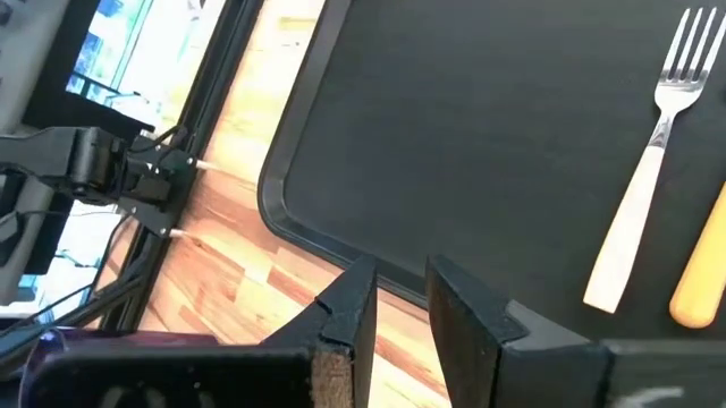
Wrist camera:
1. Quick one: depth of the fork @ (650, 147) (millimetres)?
240
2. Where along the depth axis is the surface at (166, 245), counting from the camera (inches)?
21.4
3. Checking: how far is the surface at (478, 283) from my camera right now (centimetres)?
8.3
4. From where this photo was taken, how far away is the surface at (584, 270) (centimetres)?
24.9
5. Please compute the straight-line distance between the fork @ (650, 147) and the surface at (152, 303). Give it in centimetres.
61.2
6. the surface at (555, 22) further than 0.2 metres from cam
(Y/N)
Y
